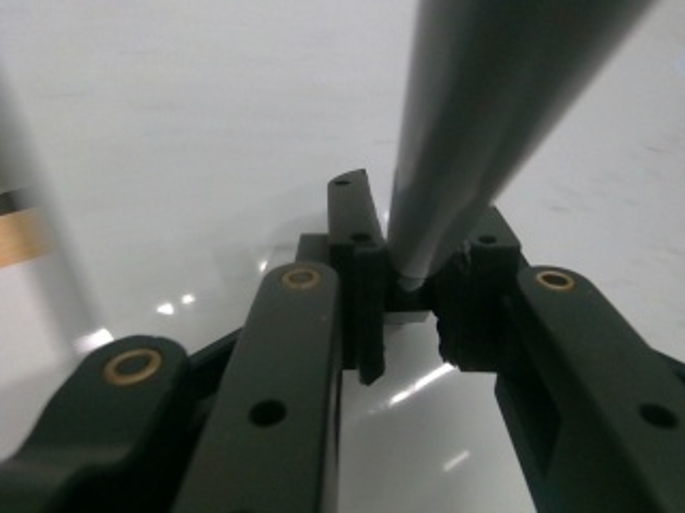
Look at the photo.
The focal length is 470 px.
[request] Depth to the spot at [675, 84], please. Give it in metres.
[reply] Roughly 0.183 metres.
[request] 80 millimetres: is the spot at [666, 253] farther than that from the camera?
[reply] Yes
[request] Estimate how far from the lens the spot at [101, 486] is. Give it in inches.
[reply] 1.9 inches.
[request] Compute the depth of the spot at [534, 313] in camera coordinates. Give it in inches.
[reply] Its depth is about 2.8 inches.
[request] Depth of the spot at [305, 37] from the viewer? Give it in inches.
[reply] The camera is 5.0 inches from the spot at [305, 37].
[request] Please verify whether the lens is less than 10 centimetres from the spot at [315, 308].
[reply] Yes
